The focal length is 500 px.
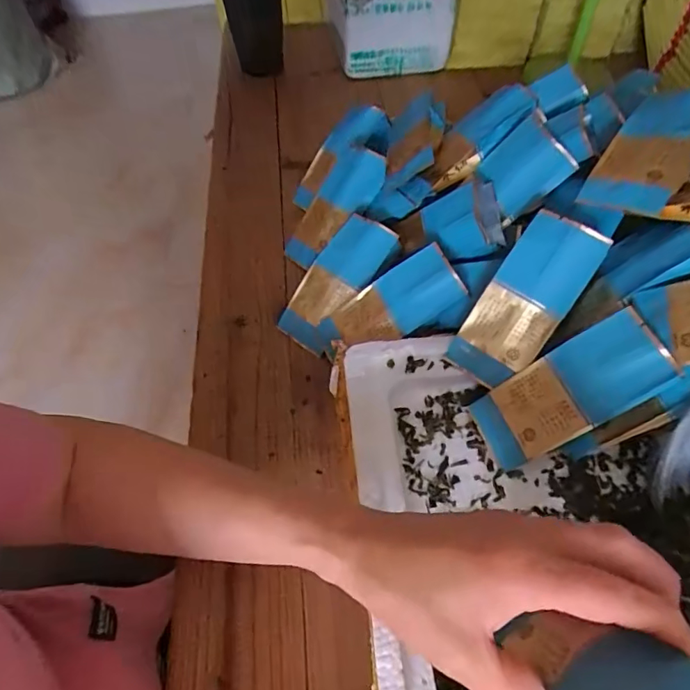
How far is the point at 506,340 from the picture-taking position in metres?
0.356

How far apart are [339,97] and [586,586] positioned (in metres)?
0.743

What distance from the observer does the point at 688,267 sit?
0.314 meters

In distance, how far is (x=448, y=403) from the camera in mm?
383

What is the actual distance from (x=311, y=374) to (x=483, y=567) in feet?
0.802

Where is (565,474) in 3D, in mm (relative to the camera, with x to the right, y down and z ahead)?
(155, 91, 349)

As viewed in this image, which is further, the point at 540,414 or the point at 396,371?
the point at 396,371

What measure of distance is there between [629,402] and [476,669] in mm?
194

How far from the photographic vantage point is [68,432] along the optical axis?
0.936ft

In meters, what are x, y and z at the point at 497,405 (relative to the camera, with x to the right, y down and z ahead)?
(0.111, 0.044, 0.361)

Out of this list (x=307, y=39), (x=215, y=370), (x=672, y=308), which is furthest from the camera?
(x=307, y=39)

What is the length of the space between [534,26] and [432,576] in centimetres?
85.5

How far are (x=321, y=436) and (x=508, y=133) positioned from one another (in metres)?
0.287

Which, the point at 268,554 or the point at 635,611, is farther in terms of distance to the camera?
the point at 268,554

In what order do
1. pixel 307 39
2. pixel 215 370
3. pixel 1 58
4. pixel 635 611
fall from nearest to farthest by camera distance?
pixel 635 611 → pixel 215 370 → pixel 307 39 → pixel 1 58

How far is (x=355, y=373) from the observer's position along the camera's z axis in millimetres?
364

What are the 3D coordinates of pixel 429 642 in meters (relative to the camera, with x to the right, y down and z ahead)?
(0.037, 0.130, 0.217)

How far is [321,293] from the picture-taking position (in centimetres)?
43.7

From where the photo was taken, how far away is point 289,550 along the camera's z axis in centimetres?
25.4

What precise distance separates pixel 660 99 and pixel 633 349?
0.209 metres

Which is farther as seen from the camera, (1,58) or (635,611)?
(1,58)

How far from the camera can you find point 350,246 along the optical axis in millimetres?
447

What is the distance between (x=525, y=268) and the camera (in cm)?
35.1
